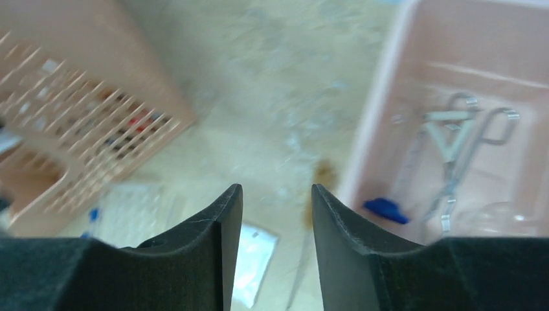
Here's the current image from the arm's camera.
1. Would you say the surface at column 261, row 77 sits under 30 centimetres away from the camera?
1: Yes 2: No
2
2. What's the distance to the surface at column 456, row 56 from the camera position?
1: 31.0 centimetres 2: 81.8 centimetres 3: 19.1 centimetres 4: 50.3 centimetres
1
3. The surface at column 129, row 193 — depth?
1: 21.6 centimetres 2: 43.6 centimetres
2
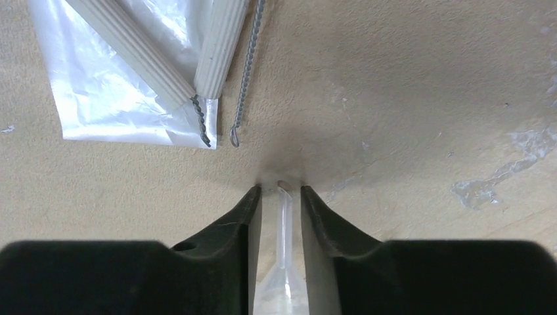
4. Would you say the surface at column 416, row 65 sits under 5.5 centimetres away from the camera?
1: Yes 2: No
2
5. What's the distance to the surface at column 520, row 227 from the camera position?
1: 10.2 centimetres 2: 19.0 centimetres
2
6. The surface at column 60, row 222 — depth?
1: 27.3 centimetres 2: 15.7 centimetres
2
